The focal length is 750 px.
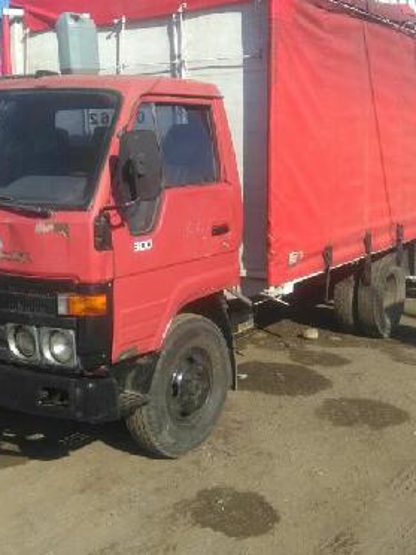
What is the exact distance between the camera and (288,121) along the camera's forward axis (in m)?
4.90

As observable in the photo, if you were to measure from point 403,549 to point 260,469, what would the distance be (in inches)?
41.0

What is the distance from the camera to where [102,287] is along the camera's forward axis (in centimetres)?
359

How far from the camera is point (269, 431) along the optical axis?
5.07 metres

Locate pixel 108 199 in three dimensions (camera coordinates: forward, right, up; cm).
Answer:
(367, -50, 39)

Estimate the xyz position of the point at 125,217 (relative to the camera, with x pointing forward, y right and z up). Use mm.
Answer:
(3760, -416, 307)

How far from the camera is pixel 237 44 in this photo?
4.92 metres

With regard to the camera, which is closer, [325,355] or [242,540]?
[242,540]

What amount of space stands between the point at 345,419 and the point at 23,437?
2.22 meters

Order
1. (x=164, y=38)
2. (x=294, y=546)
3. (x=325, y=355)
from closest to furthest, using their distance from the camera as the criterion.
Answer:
1. (x=294, y=546)
2. (x=164, y=38)
3. (x=325, y=355)

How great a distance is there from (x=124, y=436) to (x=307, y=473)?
1.21 meters

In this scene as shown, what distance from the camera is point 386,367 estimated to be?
6.63 meters

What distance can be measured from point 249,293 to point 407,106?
10.1 ft

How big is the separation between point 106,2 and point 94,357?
3.03 metres

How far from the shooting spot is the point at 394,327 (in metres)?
7.97

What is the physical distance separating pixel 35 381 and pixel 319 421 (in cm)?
237

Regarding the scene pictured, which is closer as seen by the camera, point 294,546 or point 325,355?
point 294,546

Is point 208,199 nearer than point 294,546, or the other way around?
point 294,546

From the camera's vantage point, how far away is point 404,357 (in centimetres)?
699

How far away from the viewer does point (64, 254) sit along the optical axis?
3.53 meters

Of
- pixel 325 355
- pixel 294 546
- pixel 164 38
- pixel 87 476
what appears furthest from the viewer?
pixel 325 355

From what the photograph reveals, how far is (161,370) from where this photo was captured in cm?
420

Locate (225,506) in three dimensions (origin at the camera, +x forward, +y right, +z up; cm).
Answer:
(403, 9, -121)
